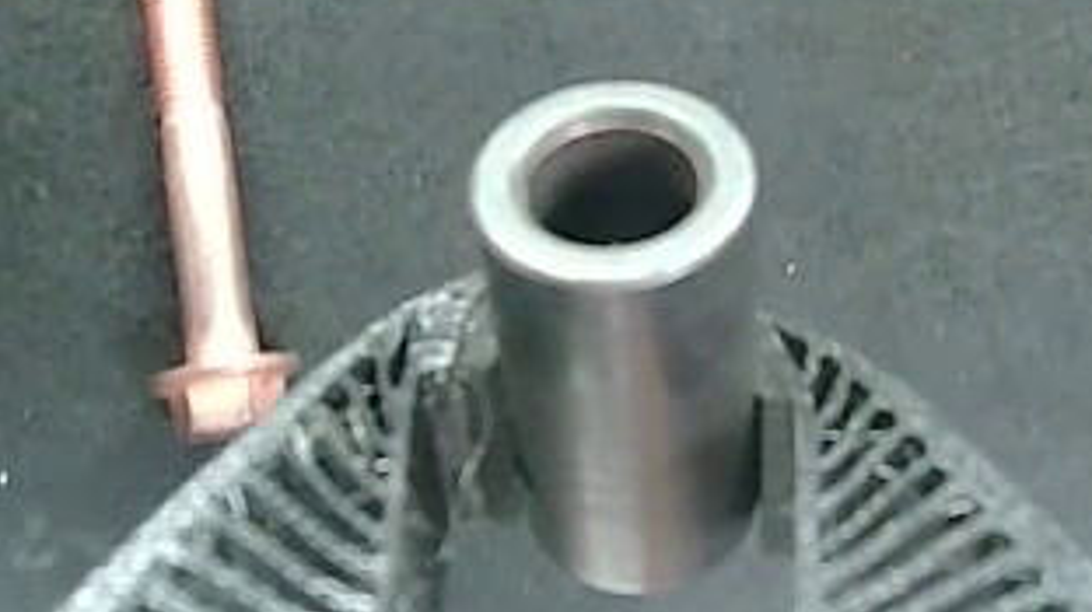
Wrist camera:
**Question:** Give me the width of the sleeve, please. Measure in mm. Just the number.
**Answer:** 18

